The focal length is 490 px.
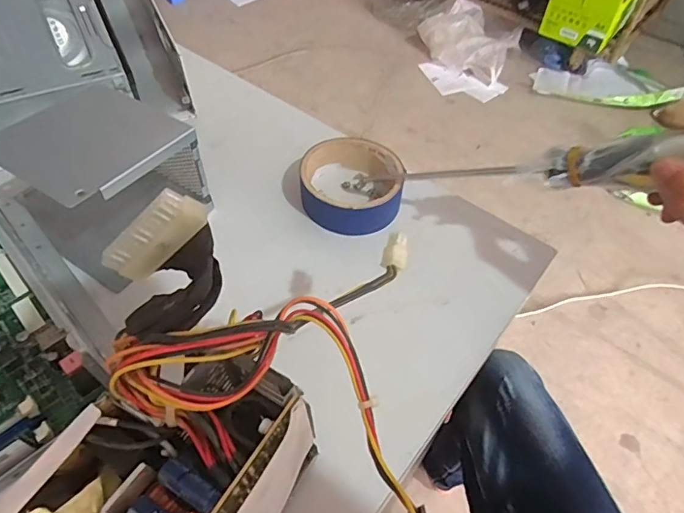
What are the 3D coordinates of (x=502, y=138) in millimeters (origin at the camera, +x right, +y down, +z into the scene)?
(569, -418, 1722)

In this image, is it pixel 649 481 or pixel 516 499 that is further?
pixel 649 481

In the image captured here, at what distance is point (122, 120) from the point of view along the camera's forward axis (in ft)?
1.21

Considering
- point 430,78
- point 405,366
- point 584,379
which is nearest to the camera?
point 405,366

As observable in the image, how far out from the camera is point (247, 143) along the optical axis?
487mm

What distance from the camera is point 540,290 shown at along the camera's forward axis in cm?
133.2

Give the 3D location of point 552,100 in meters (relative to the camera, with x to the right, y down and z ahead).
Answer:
(0.803, -0.596, 1.850)

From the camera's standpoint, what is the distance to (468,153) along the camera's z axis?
1.70 meters

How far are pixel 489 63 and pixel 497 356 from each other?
160.5 centimetres

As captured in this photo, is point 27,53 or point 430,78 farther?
point 430,78

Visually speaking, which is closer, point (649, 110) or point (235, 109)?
point (235, 109)

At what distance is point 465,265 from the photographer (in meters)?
0.40

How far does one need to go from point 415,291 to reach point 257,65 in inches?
75.19

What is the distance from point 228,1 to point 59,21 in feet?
6.93

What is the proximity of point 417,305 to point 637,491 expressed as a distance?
95.9 cm

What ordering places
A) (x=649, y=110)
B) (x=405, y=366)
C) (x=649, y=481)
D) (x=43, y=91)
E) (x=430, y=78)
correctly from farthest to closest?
(x=430, y=78) → (x=649, y=110) → (x=649, y=481) → (x=43, y=91) → (x=405, y=366)

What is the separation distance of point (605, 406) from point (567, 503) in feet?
2.52

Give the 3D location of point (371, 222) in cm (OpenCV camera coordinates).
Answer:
(2.5, -2.9, 42.2)

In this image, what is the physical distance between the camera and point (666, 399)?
1139 millimetres

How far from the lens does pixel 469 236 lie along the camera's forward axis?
41.0 cm

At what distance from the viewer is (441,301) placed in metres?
0.38

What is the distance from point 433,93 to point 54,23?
1561mm

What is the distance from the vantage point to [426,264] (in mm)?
393
